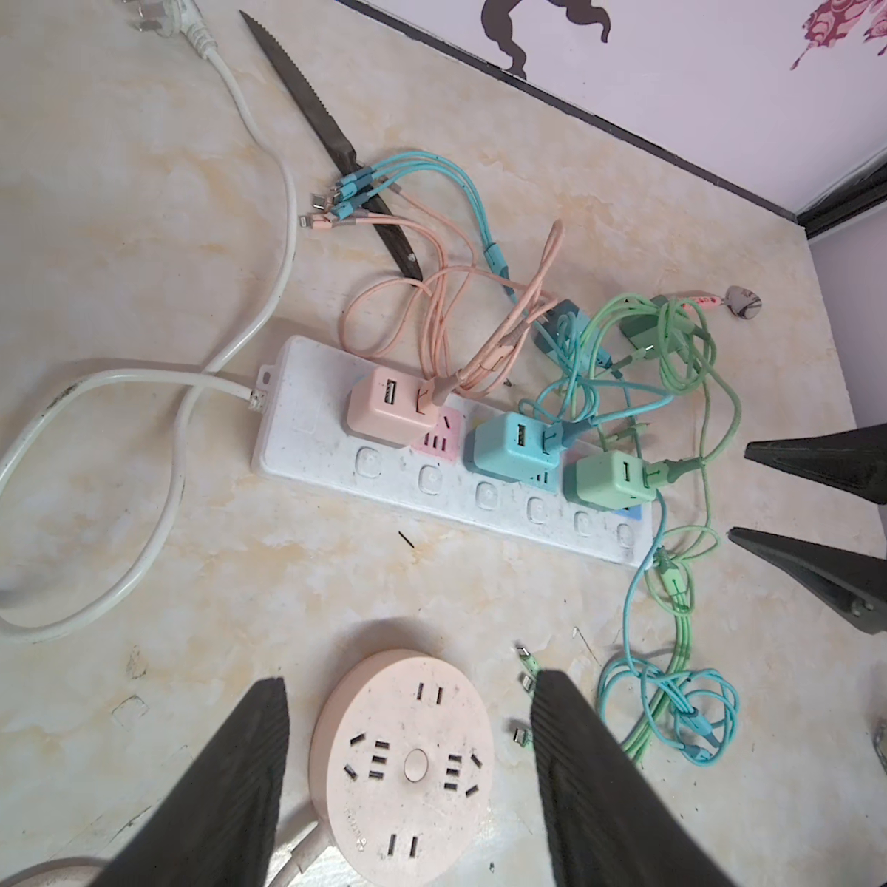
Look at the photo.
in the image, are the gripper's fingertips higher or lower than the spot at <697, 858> Higher
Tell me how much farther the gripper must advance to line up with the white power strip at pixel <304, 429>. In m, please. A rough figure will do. Around 0.18m
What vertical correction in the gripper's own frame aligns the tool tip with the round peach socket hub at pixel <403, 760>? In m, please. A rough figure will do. Down 0.18m
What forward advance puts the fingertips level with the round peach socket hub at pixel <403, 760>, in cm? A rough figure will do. Around 10cm
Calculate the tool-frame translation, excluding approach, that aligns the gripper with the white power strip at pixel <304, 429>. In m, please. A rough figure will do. Left 0.06m, down 0.04m
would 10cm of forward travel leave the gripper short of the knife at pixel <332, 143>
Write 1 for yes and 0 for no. 1
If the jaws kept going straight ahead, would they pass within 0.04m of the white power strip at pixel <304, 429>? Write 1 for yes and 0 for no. 0
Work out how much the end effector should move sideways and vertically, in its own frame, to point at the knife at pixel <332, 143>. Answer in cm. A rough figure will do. Left 5cm, up 10cm
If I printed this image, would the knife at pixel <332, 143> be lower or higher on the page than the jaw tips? Higher
